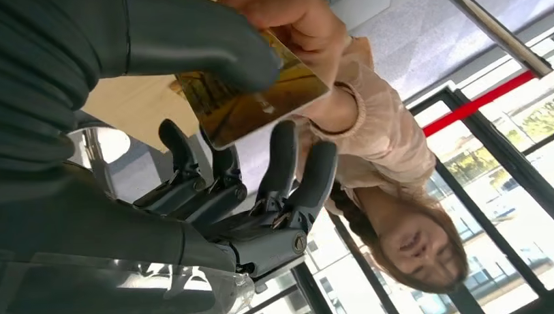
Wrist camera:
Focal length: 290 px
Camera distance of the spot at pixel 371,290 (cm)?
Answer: The spot at pixel 371,290 sits about 293.8 cm away.
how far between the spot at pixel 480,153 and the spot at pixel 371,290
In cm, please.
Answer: That's roughly 178.1 cm.
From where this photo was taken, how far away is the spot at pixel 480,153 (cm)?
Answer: 300.1 cm, roughly.
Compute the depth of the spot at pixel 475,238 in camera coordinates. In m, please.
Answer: Looks like 2.841 m.
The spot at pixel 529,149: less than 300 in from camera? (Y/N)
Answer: Y
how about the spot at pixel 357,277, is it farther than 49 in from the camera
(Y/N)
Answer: Y
